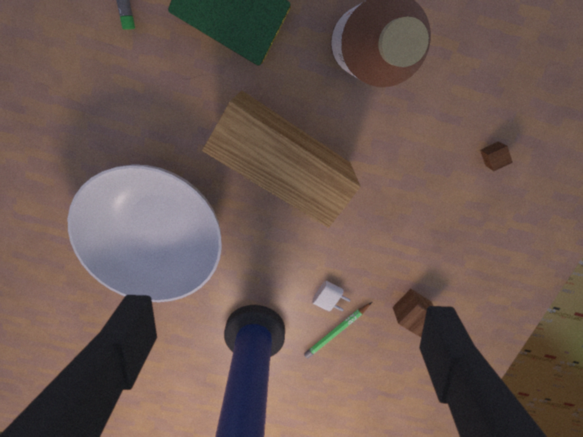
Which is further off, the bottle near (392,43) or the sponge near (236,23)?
sponge

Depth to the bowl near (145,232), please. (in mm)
528

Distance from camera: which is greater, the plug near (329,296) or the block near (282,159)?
plug

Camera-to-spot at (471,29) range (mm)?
426

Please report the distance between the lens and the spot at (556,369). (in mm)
1667

